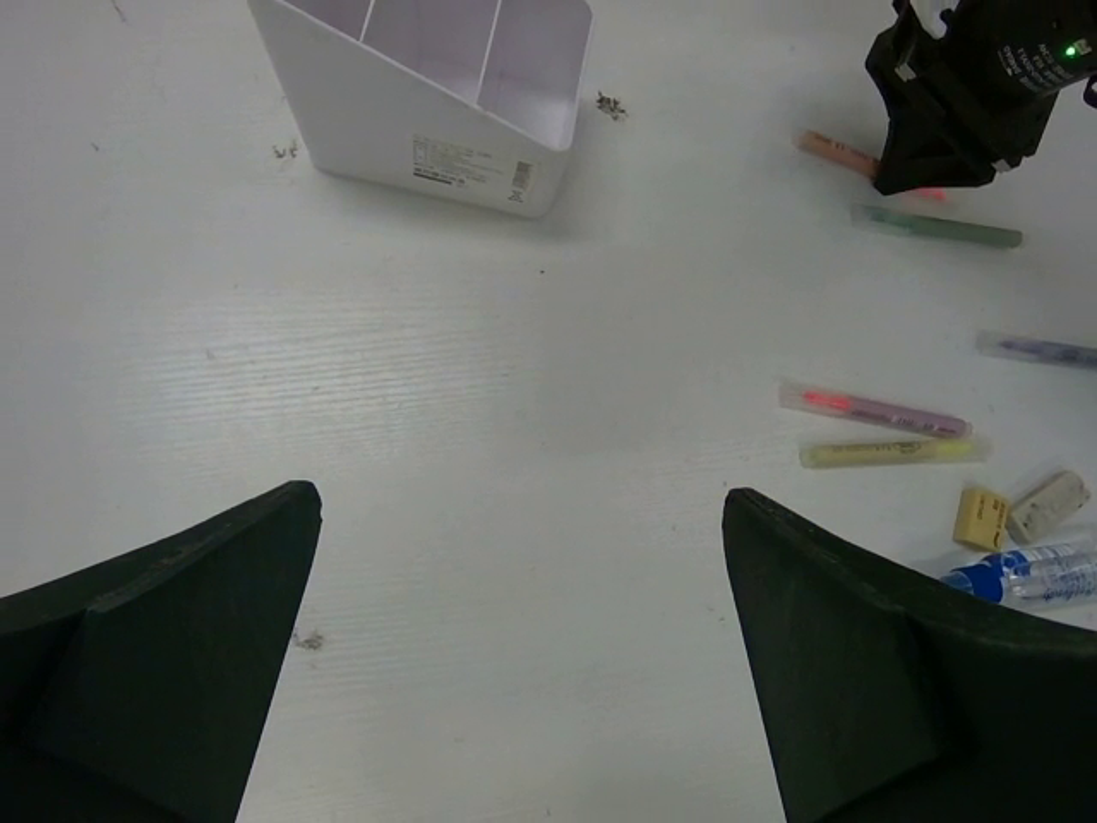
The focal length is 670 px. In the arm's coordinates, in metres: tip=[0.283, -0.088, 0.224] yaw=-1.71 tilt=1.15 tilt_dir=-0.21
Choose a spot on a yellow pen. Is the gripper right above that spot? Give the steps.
Yellow pen: at (900, 453)
Going straight down, the gripper lands at: (471, 555)
Gap right in the picture ≈ 0.245 m
Gap up in the picture ≈ 0.059 m
Picture right, in the arm's axes = (cos(yaw), sin(yaw)) = (cos(-1.71), sin(-1.71)) = (-0.139, -0.990)
Picture up, in the arm's axes = (-sin(yaw), cos(yaw)) = (0.990, -0.139)
Move = gap right × picture right + gap up × picture up = 0.245 × (-0.139, -0.990) + 0.059 × (0.990, -0.139) = (0.024, -0.251) m
New position = tip + move = (0.283, -0.088) + (0.024, -0.251) = (0.307, -0.339) m
Length of the move = √(0.024² + (-0.251)²) = 0.252 m
Lined up (within 0.02 m)? 0.252 ≥ 0.02, so no
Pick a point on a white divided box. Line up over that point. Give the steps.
White divided box: at (443, 98)
Going straight down, the gripper lands at: (471, 555)
Gap right in the picture ≈ -0.022 m
Gap up in the picture ≈ 0.196 m
Picture right, in the arm's axes = (cos(yaw), sin(yaw)) = (cos(-1.71), sin(-1.71)) = (-0.139, -0.990)
Picture up, in the arm's axes = (-sin(yaw), cos(yaw)) = (0.990, -0.139)
Move = gap right × picture right + gap up × picture up = -0.022 × (-0.139, -0.990) + 0.196 × (0.990, -0.139) = (0.197, -0.005) m
New position = tip + move = (0.283, -0.088) + (0.197, -0.005) = (0.480, -0.093) m
Length of the move = √(0.197² + (-0.005)²) = 0.197 m
Lined up before the move (within 0.02 m)? 0.197 ≥ 0.02, so no
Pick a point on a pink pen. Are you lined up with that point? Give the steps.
Pink pen: at (806, 398)
Going straight down, the gripper lands at: (471, 555)
Gap right in the picture ≈ 0.193 m
Gap up in the picture ≈ 0.091 m
Picture right, in the arm's axes = (cos(yaw), sin(yaw)) = (cos(-1.71), sin(-1.71)) = (-0.139, -0.990)
Picture up, in the arm's axes = (-sin(yaw), cos(yaw)) = (0.990, -0.139)
Move = gap right × picture right + gap up × picture up = 0.193 × (-0.139, -0.990) + 0.091 × (0.990, -0.139) = (0.063, -0.204) m
New position = tip + move = (0.283, -0.088) + (0.063, -0.204) = (0.346, -0.292) m
Length of the move = √(0.063² + (-0.204)²) = 0.214 m
Lined up (within 0.02 m)? 0.214 ≥ 0.02, so no
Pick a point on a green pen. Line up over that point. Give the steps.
Green pen: at (912, 223)
Going straight down, the gripper lands at: (471, 555)
Gap right in the picture ≈ 0.276 m
Gap up in the picture ≈ 0.210 m
Picture right, in the arm's axes = (cos(yaw), sin(yaw)) = (cos(-1.71), sin(-1.71)) = (-0.139, -0.990)
Picture up, in the arm's axes = (-sin(yaw), cos(yaw)) = (0.990, -0.139)
Move = gap right × picture right + gap up × picture up = 0.276 × (-0.139, -0.990) + 0.210 × (0.990, -0.139) = (0.170, -0.302) m
New position = tip + move = (0.283, -0.088) + (0.170, -0.302) = (0.453, -0.390) m
Length of the move = √(0.170² + (-0.302)²) = 0.347 m
Lined up before the move (within 0.02 m)? 0.347 ≥ 0.02, so no
